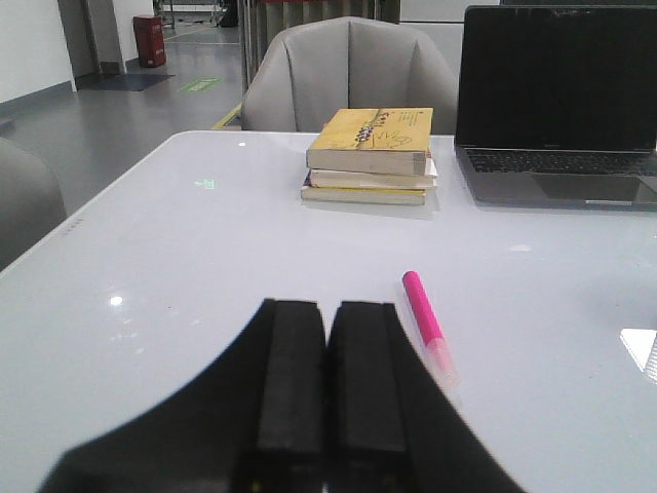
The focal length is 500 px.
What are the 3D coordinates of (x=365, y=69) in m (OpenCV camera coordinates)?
(0.082, -0.347, 1.136)

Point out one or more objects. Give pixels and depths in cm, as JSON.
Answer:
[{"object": "pink marker", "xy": [428, 323], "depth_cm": 38.4}]

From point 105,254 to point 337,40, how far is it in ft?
2.629

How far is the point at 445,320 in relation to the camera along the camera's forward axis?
16.20 inches

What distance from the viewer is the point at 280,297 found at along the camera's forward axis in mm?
439

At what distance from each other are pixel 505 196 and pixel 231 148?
437 mm

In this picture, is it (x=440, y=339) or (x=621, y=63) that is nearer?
(x=440, y=339)

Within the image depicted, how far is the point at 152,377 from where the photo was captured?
0.354 metres

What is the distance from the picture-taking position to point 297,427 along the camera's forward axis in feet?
0.248

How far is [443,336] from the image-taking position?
394 mm

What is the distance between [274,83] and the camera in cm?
108.5

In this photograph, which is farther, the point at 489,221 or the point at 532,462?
the point at 489,221

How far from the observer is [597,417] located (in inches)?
12.66

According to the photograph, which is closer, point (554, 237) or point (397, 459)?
point (397, 459)

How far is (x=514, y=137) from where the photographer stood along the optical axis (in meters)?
0.785

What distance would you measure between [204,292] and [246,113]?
0.665 metres

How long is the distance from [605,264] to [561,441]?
0.791ft

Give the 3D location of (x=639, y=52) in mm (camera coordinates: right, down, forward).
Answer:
(449, -248, 736)
